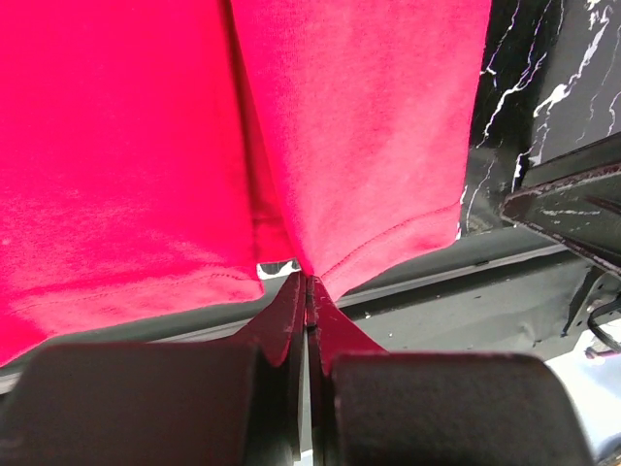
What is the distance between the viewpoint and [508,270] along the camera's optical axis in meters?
0.26

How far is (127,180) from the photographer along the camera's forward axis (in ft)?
0.46

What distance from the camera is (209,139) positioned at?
0.472ft

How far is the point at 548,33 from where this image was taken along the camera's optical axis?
0.555 ft

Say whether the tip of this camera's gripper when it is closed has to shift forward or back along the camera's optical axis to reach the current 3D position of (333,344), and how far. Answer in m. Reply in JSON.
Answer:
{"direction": "back", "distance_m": 0.072}

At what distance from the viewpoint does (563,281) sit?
285mm

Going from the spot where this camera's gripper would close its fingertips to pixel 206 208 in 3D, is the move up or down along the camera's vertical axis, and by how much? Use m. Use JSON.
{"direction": "up", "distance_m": 0.031}

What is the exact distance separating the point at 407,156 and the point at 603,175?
3.06 inches

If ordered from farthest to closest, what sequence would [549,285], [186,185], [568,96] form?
1. [549,285]
2. [568,96]
3. [186,185]

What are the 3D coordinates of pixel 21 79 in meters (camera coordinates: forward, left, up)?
(0.115, 0.089, 0.048)

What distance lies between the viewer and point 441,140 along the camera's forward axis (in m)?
0.17

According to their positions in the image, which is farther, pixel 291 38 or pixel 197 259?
pixel 197 259

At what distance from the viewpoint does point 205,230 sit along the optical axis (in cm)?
15.7

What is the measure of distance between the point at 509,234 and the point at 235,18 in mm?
203

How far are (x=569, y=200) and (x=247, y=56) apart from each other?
0.476ft

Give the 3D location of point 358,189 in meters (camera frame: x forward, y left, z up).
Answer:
(0.174, -0.021, 0.021)

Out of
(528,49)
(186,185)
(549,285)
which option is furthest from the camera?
(549,285)

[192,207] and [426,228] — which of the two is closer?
[192,207]

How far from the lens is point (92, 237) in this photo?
0.14 metres

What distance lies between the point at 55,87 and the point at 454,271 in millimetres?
224

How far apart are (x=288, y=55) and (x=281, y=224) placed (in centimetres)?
7.1

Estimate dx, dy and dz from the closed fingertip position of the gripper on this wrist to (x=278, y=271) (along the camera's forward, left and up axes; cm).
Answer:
(3.9, 1.4, 0.2)

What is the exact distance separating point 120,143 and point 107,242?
0.04 m

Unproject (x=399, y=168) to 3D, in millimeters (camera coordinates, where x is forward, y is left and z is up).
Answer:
(178, -41, 32)

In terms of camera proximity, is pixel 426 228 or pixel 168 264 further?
pixel 426 228

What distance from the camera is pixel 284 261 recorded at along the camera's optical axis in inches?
7.27

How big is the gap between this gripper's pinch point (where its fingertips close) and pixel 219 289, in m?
0.05
